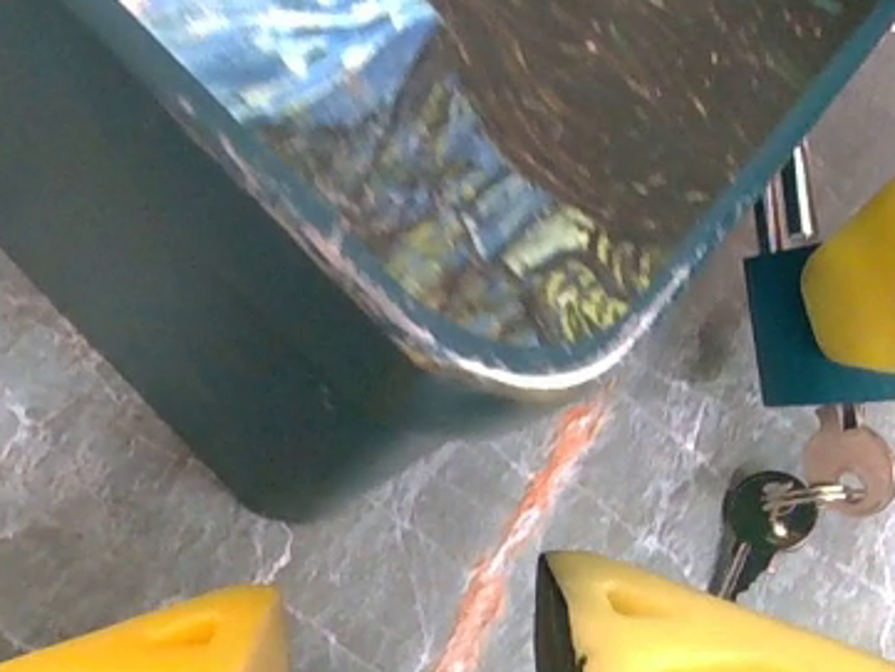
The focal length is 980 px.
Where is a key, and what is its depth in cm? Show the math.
Pixel: (759, 534)
Endpoints: (724, 499), (772, 556)
Span in the image = sqrt((772 - 724)^2 + (556 - 499)^2) = 75 px
Real span ≈ 1.2 cm
Distance = focal length * real span / span in the image = 980 * 1.2 / 75 = 15.7 cm
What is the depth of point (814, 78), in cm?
9.5
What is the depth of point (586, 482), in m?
0.156
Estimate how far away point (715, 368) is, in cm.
17.4
